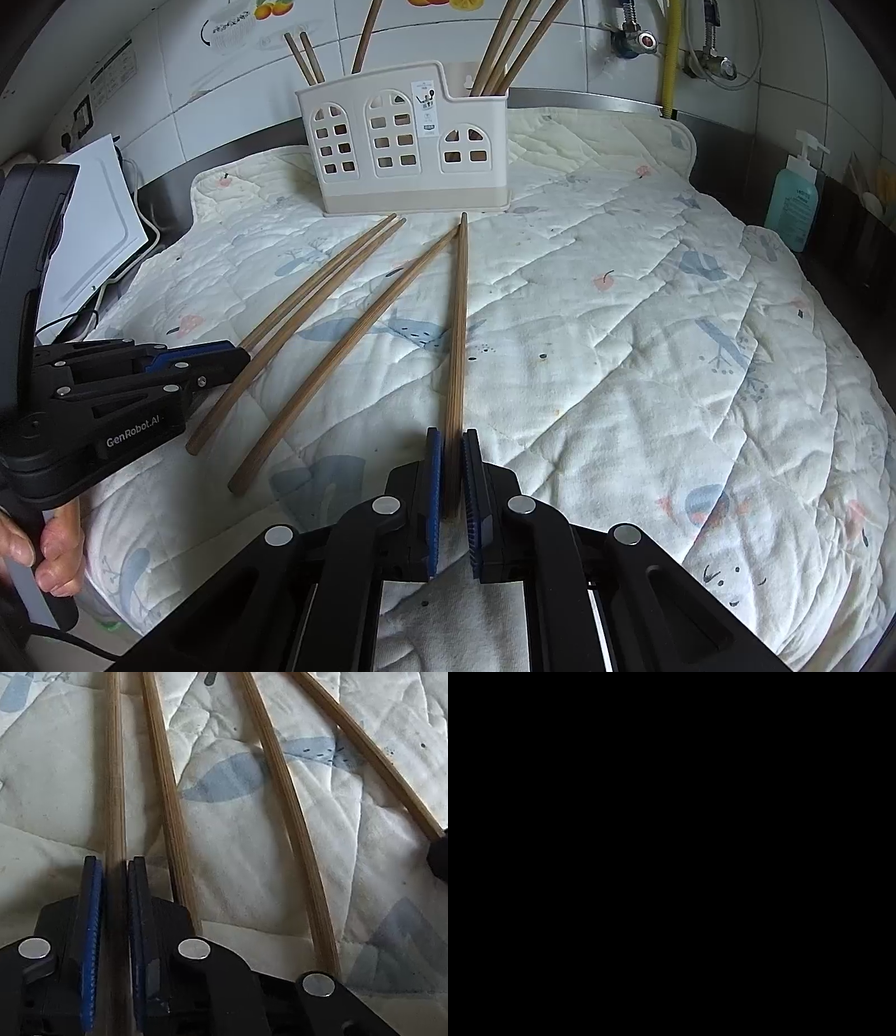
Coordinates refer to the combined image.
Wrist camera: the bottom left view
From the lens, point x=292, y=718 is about 18.1 centimeters away.
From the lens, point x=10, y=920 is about 11.1 centimeters away.
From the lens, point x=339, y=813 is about 16.0 centimeters away.
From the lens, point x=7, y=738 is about 14.1 centimeters away.
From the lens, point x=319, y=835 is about 15.2 centimeters away.
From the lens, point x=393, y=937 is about 13.9 centimeters away.
